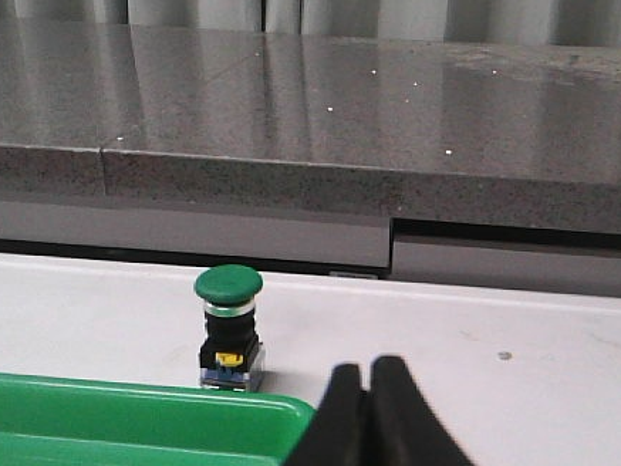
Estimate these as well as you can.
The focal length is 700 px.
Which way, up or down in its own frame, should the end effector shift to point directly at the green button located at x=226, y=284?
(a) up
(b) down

b

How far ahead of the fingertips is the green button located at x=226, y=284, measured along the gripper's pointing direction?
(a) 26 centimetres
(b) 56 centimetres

a

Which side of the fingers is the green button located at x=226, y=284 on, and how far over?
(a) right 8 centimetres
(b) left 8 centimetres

b

